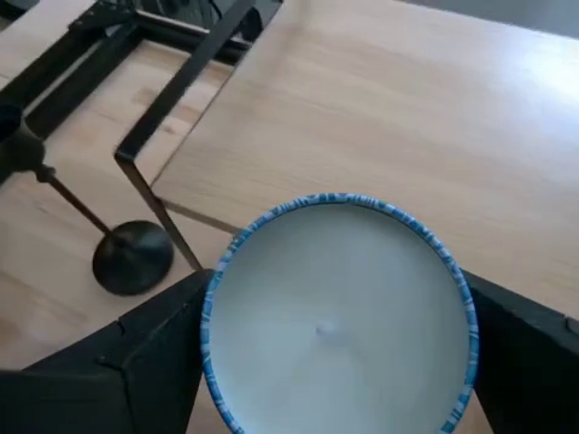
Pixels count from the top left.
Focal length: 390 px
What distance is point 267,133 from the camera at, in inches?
8
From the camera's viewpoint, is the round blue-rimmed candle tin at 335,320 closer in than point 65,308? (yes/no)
yes
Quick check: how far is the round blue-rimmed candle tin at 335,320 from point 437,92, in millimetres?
174
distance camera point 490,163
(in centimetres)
19
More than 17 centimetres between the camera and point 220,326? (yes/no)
no
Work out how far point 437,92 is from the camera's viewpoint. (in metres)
0.22
